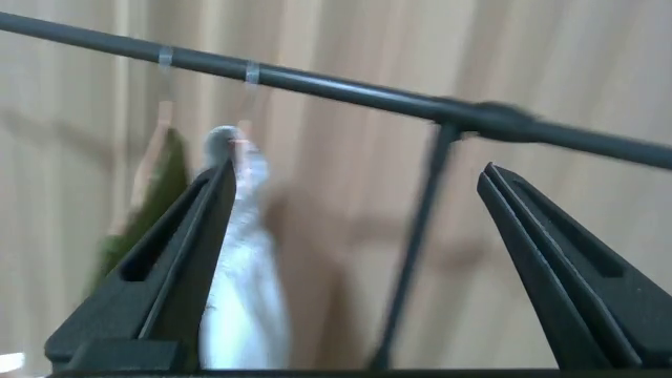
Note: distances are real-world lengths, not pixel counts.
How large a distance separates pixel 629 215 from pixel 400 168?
371 mm

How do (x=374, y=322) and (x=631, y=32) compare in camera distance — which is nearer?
(x=631, y=32)

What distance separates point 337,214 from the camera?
0.612 metres

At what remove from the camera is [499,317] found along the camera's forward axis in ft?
2.082

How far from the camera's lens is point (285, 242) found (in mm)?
649

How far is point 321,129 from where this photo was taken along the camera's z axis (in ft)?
1.846

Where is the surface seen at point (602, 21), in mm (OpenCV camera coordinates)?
(362, -224, 455)

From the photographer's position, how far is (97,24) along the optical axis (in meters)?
0.572

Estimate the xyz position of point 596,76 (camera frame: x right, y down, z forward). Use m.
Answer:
(0.373, -0.158, 0.478)

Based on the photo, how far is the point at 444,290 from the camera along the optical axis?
634mm

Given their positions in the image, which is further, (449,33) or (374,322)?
(374,322)

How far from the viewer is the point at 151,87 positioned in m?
0.595

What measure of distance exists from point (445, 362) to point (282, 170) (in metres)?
0.509

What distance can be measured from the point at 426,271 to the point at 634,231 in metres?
0.337

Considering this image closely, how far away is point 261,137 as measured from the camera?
0.583m

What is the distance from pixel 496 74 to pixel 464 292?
1.256 feet

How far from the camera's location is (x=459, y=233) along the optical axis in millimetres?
594

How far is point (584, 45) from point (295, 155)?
0.450 meters

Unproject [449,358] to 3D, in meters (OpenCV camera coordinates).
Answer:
(0.235, 0.342, 0.681)

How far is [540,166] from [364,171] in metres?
0.276
